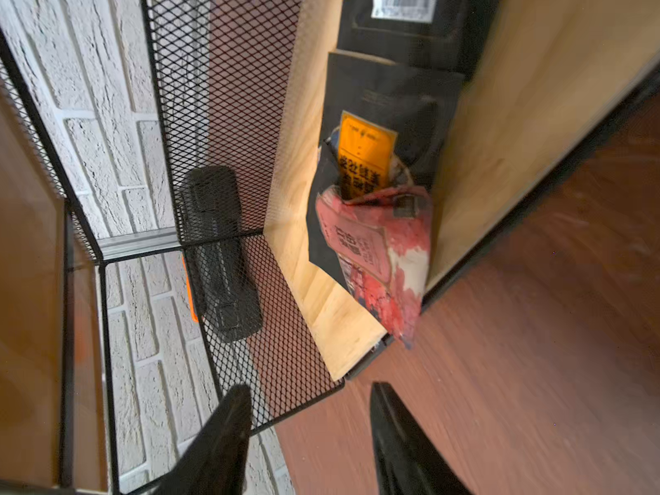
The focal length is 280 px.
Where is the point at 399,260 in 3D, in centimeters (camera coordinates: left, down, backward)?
(-3.0, 0.5, -12.4)

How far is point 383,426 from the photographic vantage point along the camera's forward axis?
86 mm

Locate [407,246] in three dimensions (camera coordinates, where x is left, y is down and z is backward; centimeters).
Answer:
(-3.2, -0.1, -11.8)

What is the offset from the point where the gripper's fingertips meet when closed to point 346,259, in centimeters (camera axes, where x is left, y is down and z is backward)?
(-1.4, -4.3, -6.4)

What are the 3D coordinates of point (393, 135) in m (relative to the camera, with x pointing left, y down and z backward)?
(-0.026, -0.043, -0.116)

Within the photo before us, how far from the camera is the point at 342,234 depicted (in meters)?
0.147

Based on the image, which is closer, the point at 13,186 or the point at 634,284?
the point at 634,284

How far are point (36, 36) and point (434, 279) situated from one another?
50.0 cm

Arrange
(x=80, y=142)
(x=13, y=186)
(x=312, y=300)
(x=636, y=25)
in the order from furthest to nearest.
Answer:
(x=80, y=142) → (x=312, y=300) → (x=13, y=186) → (x=636, y=25)

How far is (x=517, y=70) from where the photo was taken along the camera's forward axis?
8.5cm

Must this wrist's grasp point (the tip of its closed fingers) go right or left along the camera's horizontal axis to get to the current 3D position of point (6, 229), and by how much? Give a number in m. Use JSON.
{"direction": "left", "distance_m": 0.138}

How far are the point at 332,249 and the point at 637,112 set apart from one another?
0.411 ft

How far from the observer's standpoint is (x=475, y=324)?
12.4 cm

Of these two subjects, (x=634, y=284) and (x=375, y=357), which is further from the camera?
(x=375, y=357)

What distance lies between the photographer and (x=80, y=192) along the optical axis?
1.523ft

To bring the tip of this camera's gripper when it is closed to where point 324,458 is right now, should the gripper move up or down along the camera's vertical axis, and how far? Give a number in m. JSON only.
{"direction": "down", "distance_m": 0.159}

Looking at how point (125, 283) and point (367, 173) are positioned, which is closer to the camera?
point (367, 173)

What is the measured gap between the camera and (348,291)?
0.552 feet

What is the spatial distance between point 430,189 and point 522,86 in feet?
0.133

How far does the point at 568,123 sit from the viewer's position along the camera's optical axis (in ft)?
0.260

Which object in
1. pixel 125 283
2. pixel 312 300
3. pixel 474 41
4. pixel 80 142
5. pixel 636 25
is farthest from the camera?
pixel 125 283

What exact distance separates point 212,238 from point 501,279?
13.62 inches

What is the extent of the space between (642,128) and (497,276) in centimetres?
5.5

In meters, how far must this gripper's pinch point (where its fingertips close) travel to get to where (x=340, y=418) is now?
0.182

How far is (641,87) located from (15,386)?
0.707ft

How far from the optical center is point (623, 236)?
0.267 feet

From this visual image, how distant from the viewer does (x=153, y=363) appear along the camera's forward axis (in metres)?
0.511
